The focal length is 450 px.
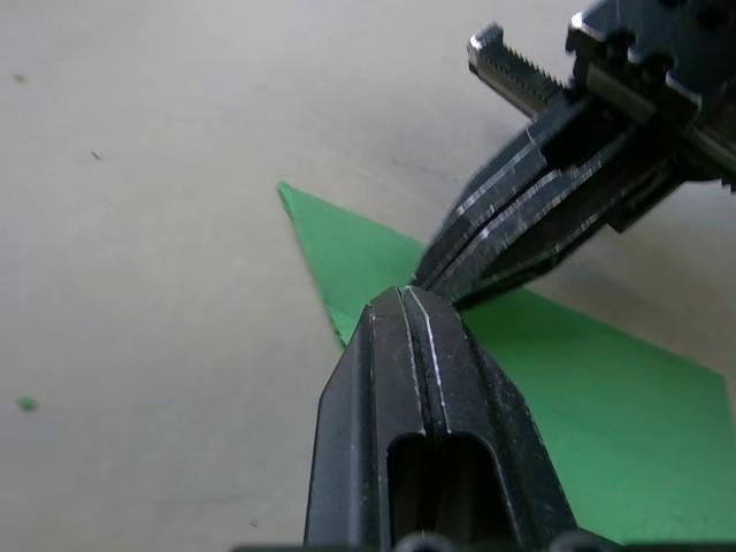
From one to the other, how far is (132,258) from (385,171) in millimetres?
86

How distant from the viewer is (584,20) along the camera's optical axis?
0.10 metres

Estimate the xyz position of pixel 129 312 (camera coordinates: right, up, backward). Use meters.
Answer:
(-0.063, -0.010, -0.119)

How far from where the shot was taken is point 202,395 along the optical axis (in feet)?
0.36

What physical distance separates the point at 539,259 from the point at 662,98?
0.143ft

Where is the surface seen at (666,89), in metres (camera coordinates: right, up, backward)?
(0.064, 0.040, -0.096)

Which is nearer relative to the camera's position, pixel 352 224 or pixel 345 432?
pixel 345 432

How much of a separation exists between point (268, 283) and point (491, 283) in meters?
0.06

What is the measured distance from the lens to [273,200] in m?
0.14

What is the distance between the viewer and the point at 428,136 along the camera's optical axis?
174 mm

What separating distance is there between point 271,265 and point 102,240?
49mm

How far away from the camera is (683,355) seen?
0.445 ft

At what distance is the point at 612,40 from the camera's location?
103mm

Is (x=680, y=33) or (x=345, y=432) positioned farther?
(x=680, y=33)

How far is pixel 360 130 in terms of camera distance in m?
0.17

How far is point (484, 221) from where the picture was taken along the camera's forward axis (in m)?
0.11

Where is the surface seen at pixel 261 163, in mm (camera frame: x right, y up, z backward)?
(-36, 38, -154)

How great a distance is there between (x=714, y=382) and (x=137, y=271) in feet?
0.56

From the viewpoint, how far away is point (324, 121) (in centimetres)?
17.1

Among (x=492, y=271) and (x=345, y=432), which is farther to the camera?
(x=492, y=271)

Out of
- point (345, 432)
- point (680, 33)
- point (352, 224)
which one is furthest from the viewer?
point (352, 224)

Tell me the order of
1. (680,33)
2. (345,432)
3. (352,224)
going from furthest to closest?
(352,224) > (680,33) > (345,432)
